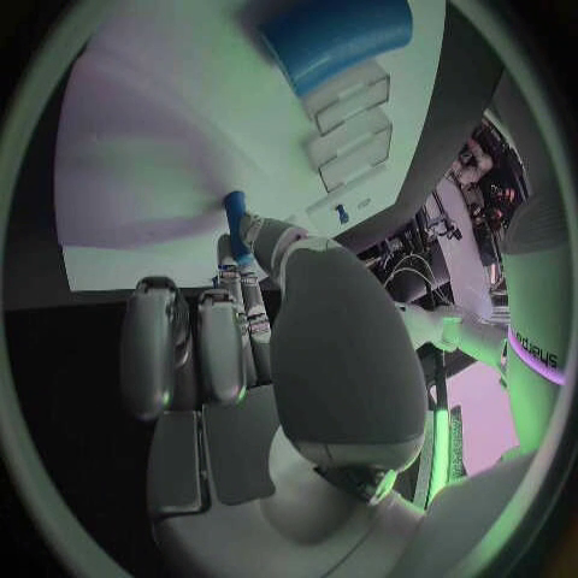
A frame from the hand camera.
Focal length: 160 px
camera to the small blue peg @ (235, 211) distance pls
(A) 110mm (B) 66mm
(A) 110mm
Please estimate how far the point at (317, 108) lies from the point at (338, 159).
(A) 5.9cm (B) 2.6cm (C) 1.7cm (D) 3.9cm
(D) 3.9cm
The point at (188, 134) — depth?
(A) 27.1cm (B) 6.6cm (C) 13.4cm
(B) 6.6cm
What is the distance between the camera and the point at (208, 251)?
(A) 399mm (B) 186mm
(B) 186mm
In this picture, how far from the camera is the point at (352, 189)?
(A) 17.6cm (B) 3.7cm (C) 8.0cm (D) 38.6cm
(A) 17.6cm
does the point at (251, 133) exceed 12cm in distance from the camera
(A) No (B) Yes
(A) No
